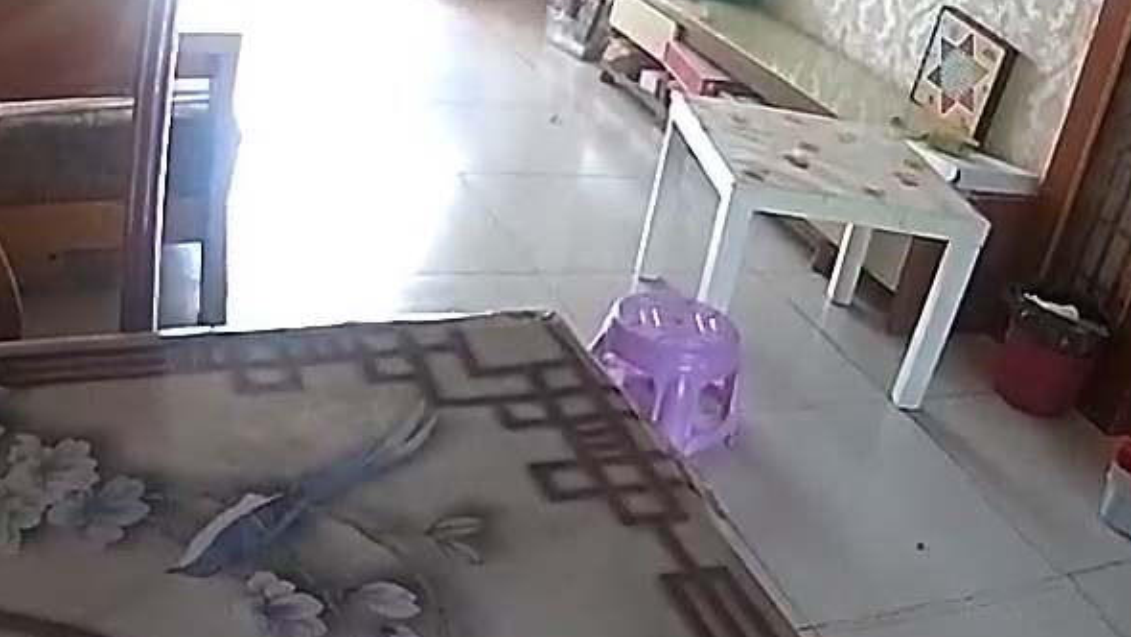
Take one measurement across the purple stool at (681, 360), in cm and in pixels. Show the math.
Actual size ≈ 30.5 cm
Opposite edges: (626, 296), (736, 424)
Size in the image = √((736 − 626)² + (424 − 296)²) = 169 px
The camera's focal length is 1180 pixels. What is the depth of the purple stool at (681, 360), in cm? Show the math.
Depth = focal length × actual size ÷ size in the image = 1180 × 30.5 ÷ 169 = 213.0 cm
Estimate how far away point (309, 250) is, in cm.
247.7
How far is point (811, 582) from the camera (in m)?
1.880
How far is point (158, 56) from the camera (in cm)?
75.1
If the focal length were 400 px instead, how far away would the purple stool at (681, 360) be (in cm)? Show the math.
Depth = focal length × actual size ÷ size in the image = 400 × 30.5 ÷ 169 = 72.2 cm
